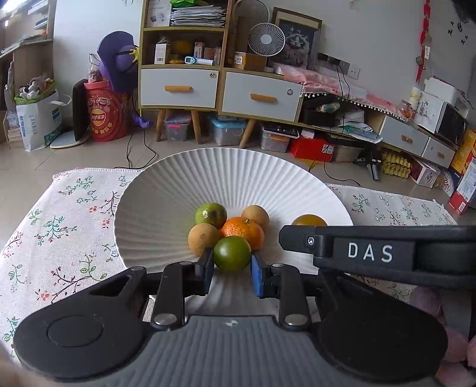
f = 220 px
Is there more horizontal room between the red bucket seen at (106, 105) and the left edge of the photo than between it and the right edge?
no
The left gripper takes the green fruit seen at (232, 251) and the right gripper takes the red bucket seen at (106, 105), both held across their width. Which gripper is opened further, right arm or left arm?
right arm
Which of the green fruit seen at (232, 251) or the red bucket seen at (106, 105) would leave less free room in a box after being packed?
the red bucket
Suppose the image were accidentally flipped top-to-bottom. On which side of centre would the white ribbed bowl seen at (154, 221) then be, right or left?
left
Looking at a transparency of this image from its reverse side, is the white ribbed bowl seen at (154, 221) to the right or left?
right
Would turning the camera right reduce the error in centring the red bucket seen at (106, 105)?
no
